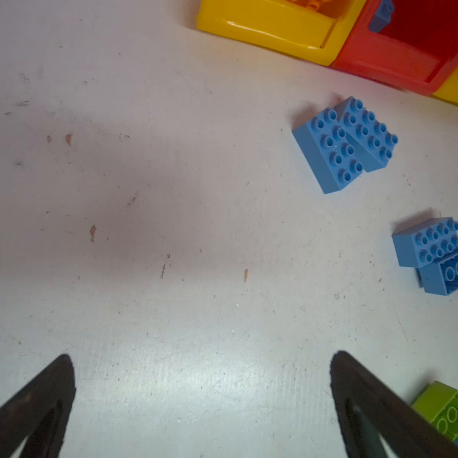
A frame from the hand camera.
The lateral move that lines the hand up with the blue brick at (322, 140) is 10.6 centimeters to the right.
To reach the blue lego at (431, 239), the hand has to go right.
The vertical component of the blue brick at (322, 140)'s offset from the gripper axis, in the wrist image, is 5.0 centimeters up.
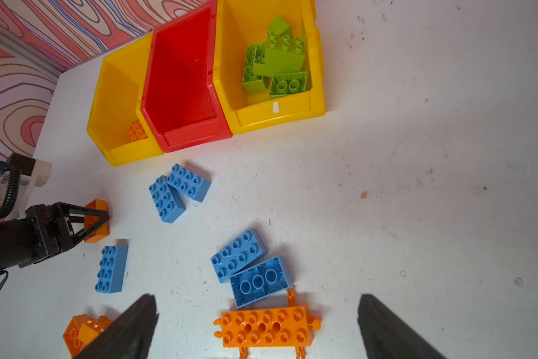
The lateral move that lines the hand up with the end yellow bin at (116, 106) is 26.1 centimeters to the left.
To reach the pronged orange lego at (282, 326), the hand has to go right.
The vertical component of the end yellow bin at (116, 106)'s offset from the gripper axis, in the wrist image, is 2.6 centimeters up.
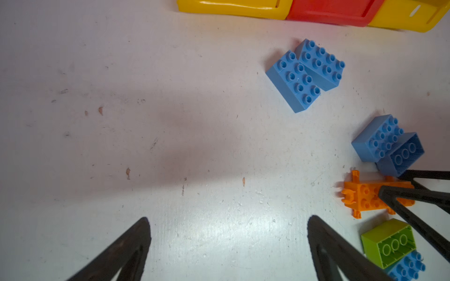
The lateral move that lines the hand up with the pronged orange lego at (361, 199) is 17.5 centimeters to the right.
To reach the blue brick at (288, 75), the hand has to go right.
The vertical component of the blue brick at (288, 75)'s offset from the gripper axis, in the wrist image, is 6.7 centimeters up.
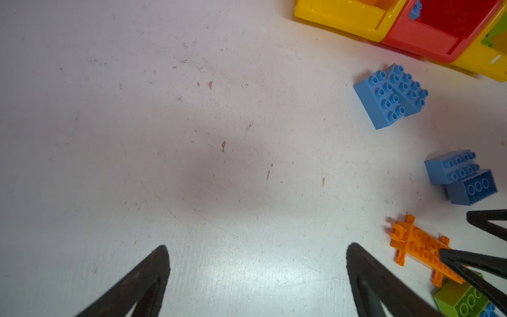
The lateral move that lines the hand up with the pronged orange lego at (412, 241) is 19.2 centimeters to the right.
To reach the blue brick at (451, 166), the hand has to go right.
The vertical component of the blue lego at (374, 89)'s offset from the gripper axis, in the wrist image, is 5.7 centimeters up.
